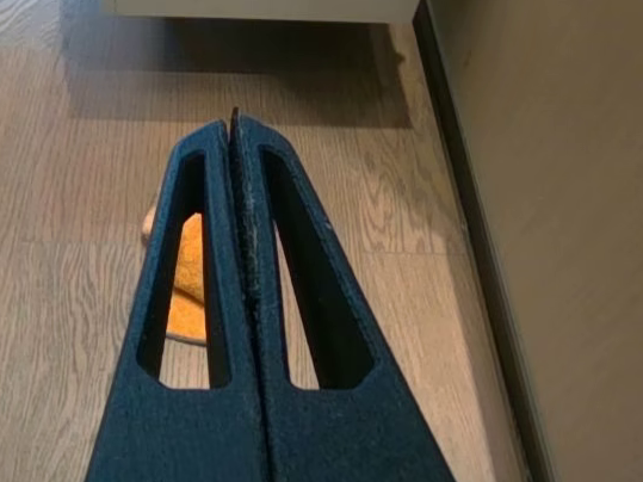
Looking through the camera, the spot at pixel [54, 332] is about 76.3 centimeters away.
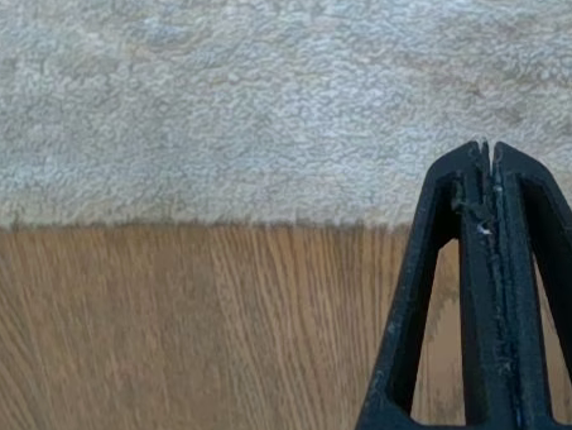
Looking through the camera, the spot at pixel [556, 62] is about 40.9 centimeters away.
